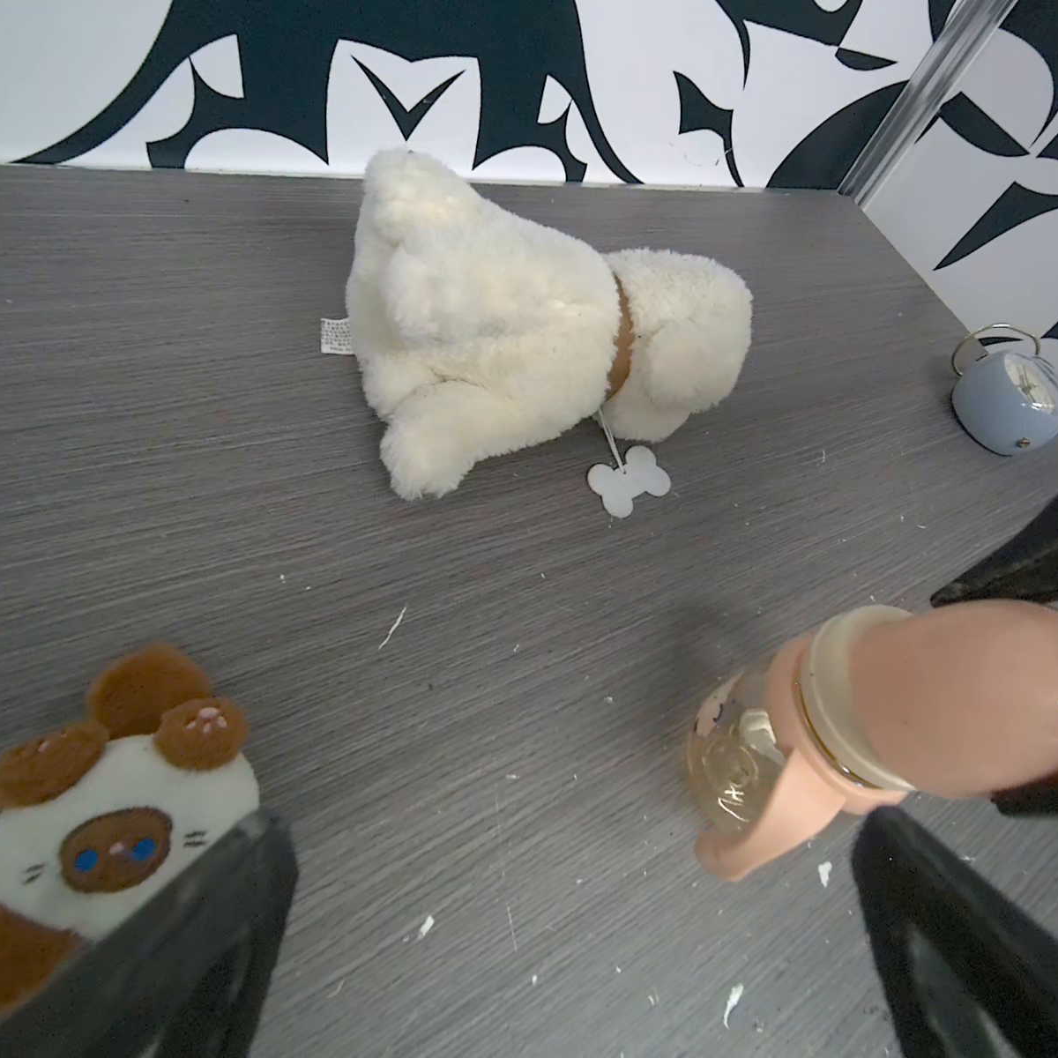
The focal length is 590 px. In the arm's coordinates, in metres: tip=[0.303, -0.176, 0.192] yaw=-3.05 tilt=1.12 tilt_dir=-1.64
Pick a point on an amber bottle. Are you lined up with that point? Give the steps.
Amber bottle: pixel (722, 761)
Going straight down, the gripper lands at: (427, 916)
Offset right in the picture: about 0.112 m
Offset up in the picture: about 0.052 m
Picture right, in the arm's axes = (cos(yaw), sin(yaw)) = (cos(-3.05), sin(-3.05)) = (-0.996, -0.091)
Picture up, in the arm's axes = (-sin(yaw), cos(yaw)) = (0.091, -0.996)
Move = offset right * picture right + offset up * picture up = 0.112 * (-0.996, -0.091) + 0.052 * (0.091, -0.996) = (-0.107, -0.062) m
Target = tip + move = (0.303, -0.176) + (-0.107, -0.062) = (0.196, -0.238) m
Length of the move = sqrt((-0.107)^2 + (-0.062)^2) = 0.124 m
Lined up (within 0.02 m)? 0.124 >= 0.02, so no
